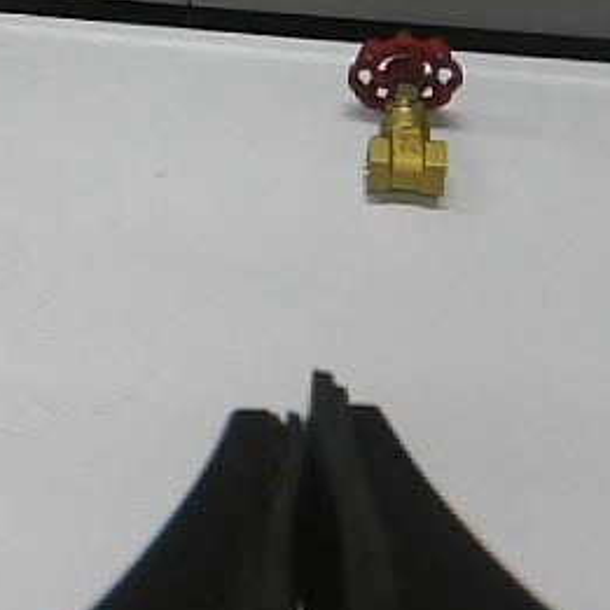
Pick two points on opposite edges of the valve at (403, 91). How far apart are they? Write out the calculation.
True size ≈ 7.2 cm
Edges: (393, 190), (410, 34)
Size in pixels = sqrt((410 - 393)^2 + (190 - 34)^2) = 157 px
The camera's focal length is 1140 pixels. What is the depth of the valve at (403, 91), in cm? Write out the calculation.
Depth = focal length * true size / size in pixels = 1140 * 7.2 / 157 = 52.3 cm
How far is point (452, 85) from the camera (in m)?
0.533
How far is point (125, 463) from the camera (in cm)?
39.1
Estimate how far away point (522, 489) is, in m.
0.396
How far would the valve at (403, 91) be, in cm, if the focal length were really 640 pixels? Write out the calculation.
Depth = focal length * true size / size in pixels = 640 * 7.2 / 157 = 29.4 cm
